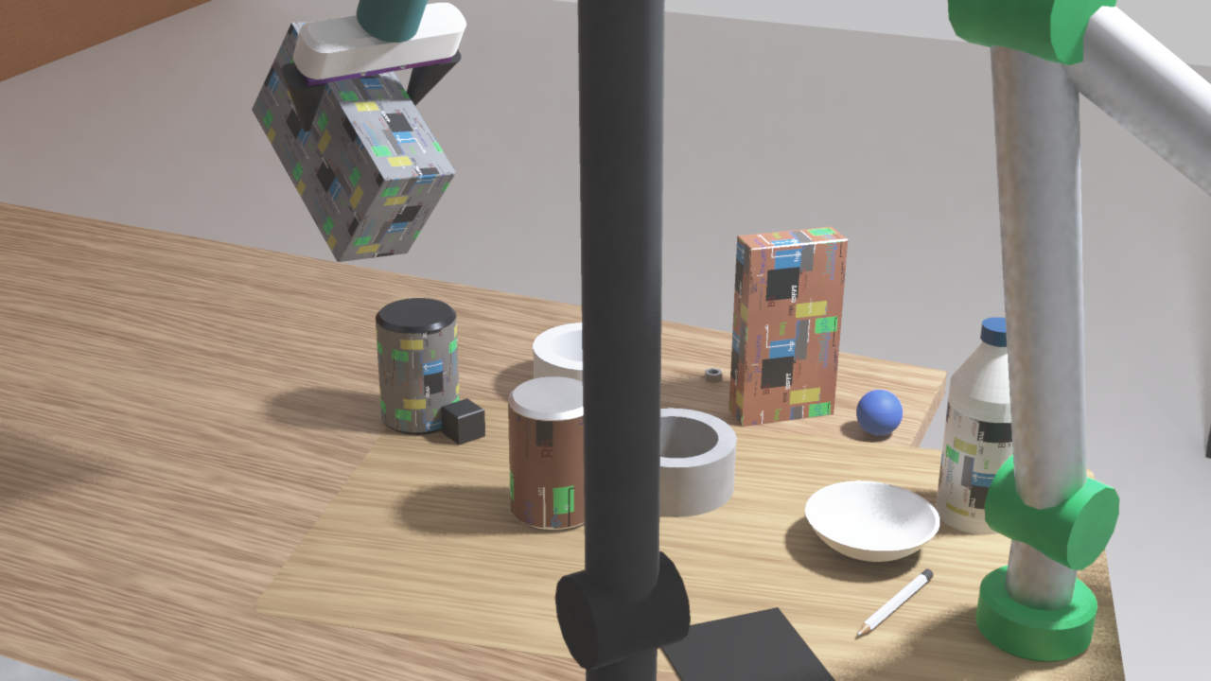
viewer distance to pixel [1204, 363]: 302 centimeters
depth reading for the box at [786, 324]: 138 centimeters
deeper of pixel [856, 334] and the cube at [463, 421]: pixel [856, 334]
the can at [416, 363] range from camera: 135 centimeters
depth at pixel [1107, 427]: 276 centimeters
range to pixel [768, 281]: 135 centimeters
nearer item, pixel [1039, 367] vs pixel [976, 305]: pixel [1039, 367]
